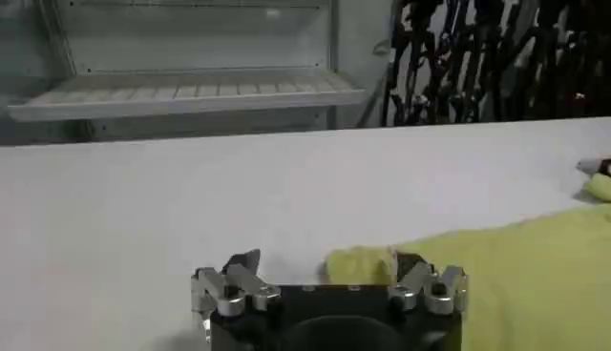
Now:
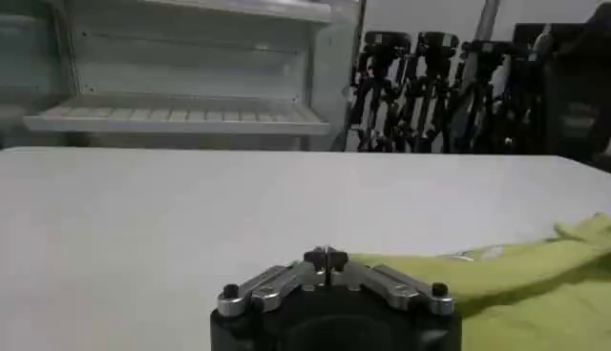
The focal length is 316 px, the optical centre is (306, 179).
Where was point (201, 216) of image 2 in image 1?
[214, 255]
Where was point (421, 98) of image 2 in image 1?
[468, 52]
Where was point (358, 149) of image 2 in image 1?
[395, 118]
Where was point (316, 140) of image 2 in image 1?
[344, 110]
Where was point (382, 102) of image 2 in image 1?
[423, 60]
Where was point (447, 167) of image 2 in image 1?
[547, 140]
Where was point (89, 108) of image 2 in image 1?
[85, 91]
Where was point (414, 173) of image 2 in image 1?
[508, 152]
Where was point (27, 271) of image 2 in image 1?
out of view
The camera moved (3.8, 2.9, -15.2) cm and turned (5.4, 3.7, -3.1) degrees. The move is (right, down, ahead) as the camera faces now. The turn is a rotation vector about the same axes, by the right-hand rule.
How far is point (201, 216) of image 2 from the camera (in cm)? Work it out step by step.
In image 1: (214, 255)
Lens distortion: small
With the camera's turn undone = (214, 255) rotated by (-5.4, -3.7, 3.1) degrees = (183, 283)
Shift in y = 283 - 216 = 67 px
Pixels from centre = 283 - 179 = 104 px
Depth = (focal length × move down - pixels from centre × move ahead) / shift = (316 × 2.9 - 104 × (-15.2)) / 67 = (916.4 - (-1580.8)) / 67 = 2497.2 / 67 = 37.3 cm
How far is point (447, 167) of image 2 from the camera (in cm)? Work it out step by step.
In image 1: (547, 140)
Lens distortion: small
With the camera's turn undone = (547, 140) rotated by (-5.4, -3.7, 3.1) degrees = (516, 183)
Shift in x = 516 - 447 = 69 px
Pixels from centre = 516 - 306 = 210 px
Depth = (focal length × move right - pixels from centre × move ahead) / shift = (316 × 3.8 - 210 × (-15.2)) / 69 = (1200.8 - (-3192)) / 69 = 4392.8 / 69 = 63.7 cm
